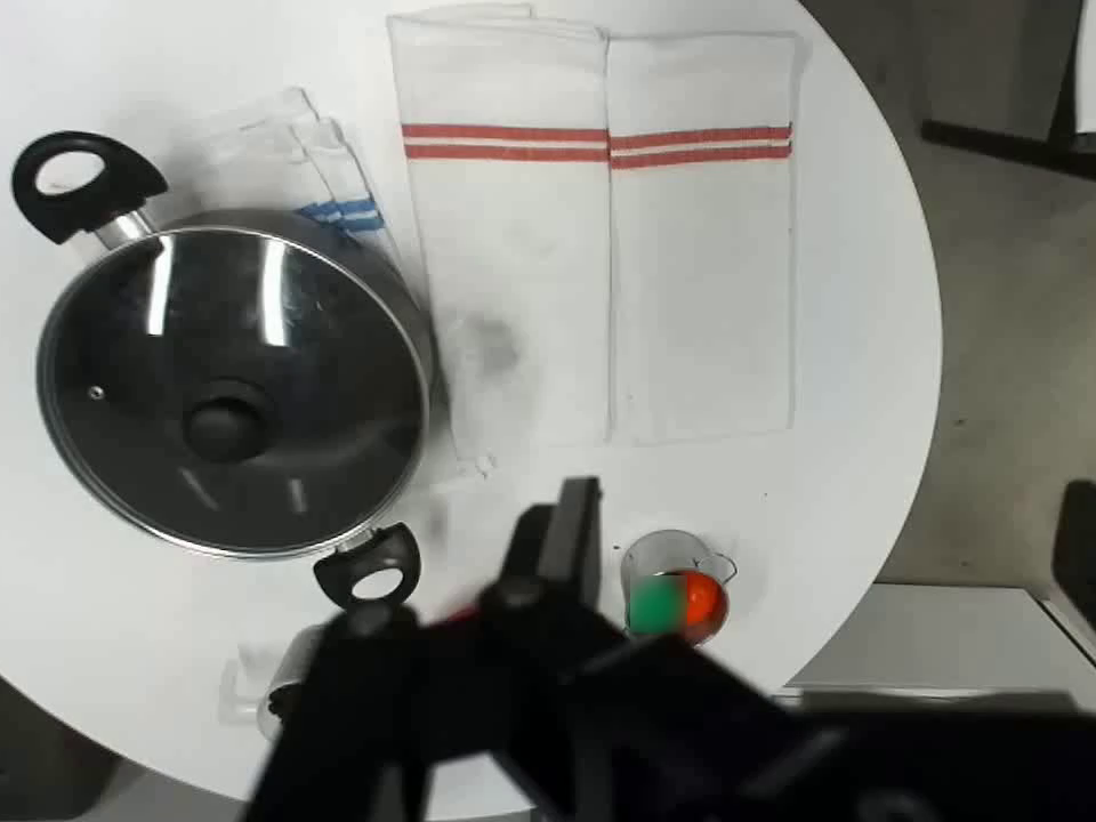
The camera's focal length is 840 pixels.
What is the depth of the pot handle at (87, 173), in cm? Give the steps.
True span ≈ 7.8 cm
Edge pixels: (18, 207), (134, 151)
Span in the image = sqrt((134 - 18)^2 + (207 - 151)^2) = 129 px
Distance from the camera = focal length * true span / span in the image = 840 * 7.8 / 129 = 50.8 cm
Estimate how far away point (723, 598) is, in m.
0.713
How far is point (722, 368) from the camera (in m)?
0.721
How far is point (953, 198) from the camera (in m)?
1.370
